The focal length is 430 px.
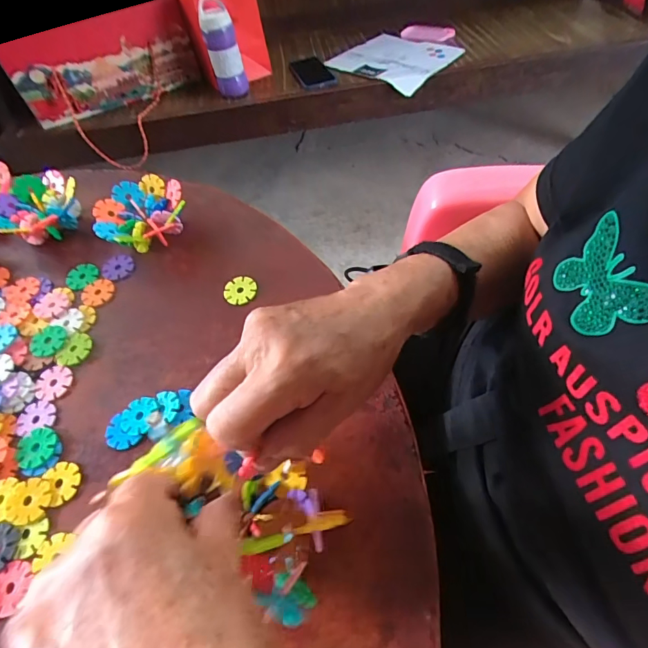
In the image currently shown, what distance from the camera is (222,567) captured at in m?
0.15

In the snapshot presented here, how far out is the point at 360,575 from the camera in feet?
0.97

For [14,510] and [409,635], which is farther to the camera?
[14,510]

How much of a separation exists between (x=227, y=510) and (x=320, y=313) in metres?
0.10

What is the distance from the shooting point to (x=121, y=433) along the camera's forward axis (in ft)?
1.18

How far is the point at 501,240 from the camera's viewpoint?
301mm

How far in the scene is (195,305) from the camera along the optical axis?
16.50 inches

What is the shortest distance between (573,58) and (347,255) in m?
0.66

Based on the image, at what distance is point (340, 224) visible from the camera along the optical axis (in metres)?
1.11

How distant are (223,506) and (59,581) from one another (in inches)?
2.71

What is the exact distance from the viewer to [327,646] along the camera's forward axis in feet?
0.92

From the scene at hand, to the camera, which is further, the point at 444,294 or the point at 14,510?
the point at 14,510

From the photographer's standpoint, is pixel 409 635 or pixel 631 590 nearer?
pixel 631 590

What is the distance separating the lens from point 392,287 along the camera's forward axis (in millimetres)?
245

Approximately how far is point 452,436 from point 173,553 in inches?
9.51

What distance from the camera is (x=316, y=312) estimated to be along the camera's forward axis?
22.4cm

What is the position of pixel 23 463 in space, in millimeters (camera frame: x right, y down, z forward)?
(-235, 107, 354)

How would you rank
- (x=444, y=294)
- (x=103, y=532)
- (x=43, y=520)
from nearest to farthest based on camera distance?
(x=103, y=532) → (x=444, y=294) → (x=43, y=520)

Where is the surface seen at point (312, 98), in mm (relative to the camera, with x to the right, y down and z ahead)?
(-23, -468, 862)

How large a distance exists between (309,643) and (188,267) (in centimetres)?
33.5

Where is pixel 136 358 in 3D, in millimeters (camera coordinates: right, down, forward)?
(-167, 29, 395)

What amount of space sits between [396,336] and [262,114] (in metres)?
0.81

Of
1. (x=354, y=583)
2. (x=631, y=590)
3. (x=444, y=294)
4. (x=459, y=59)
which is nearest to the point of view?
(x=631, y=590)
